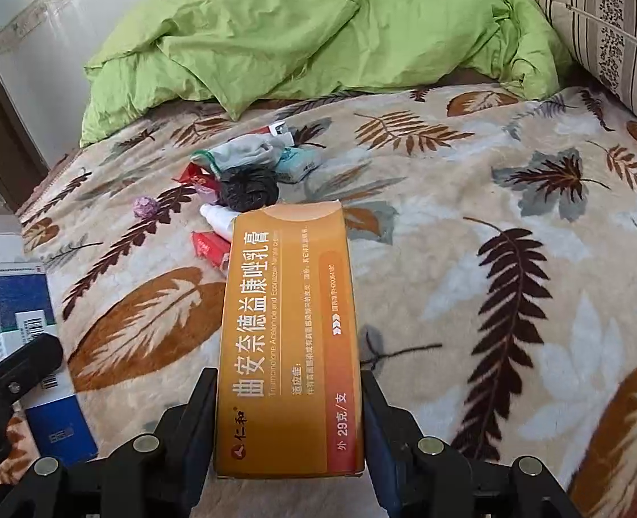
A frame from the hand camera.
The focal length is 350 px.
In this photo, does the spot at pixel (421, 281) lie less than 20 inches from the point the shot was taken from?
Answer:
yes
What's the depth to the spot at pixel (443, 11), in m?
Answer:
0.50 meters or so.
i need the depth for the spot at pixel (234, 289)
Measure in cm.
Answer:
Roughly 12 centimeters.
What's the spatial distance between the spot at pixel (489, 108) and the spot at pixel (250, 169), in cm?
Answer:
40 centimeters or so.
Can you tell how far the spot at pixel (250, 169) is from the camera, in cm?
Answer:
It's roughly 31 centimeters from the lens.
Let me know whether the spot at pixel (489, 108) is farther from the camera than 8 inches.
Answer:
yes
